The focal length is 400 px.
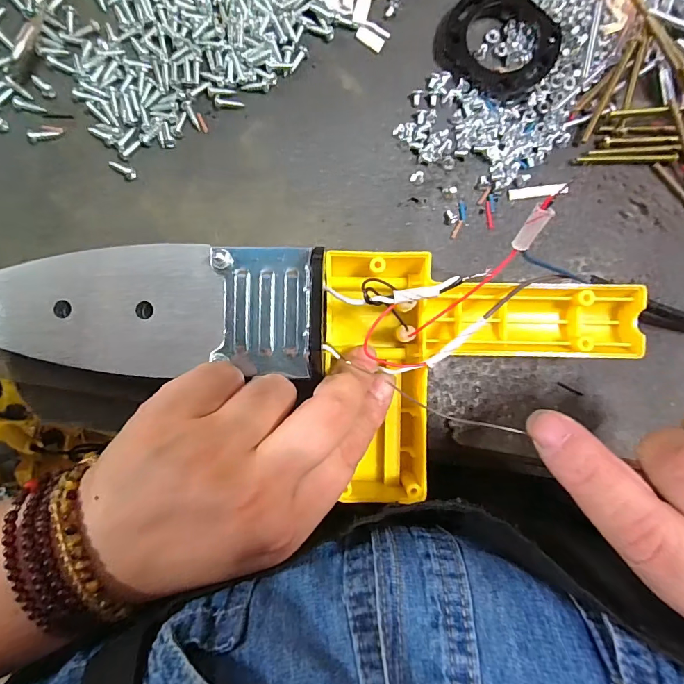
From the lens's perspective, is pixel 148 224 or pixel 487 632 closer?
pixel 487 632

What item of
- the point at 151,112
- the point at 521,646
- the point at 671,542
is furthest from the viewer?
the point at 151,112

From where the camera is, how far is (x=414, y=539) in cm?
16.8

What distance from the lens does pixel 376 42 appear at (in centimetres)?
21.0

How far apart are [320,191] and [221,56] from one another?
0.083 m

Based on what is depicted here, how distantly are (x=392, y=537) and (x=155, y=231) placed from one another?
183mm

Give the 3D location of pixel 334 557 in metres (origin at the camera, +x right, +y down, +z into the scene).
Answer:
(-0.003, 0.091, 0.168)

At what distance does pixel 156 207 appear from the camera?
201 millimetres

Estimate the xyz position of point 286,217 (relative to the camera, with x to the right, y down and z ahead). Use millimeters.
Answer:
(-29, -65, 207)

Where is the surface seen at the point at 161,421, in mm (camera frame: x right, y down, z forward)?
(-65, 28, 141)

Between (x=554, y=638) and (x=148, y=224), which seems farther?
(x=148, y=224)

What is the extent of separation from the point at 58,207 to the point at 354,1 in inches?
7.29

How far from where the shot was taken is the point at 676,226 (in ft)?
0.712

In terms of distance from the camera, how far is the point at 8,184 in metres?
0.197

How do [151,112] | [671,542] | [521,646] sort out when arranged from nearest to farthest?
[671,542] → [521,646] → [151,112]

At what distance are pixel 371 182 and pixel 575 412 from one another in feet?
0.541

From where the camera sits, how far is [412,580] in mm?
151

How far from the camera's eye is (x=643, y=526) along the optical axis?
0.374ft

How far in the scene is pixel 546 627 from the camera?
0.140 m

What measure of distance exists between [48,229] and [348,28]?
185mm

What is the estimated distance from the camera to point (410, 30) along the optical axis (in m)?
0.213

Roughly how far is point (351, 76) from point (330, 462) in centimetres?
19.5

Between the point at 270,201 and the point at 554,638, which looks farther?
the point at 270,201
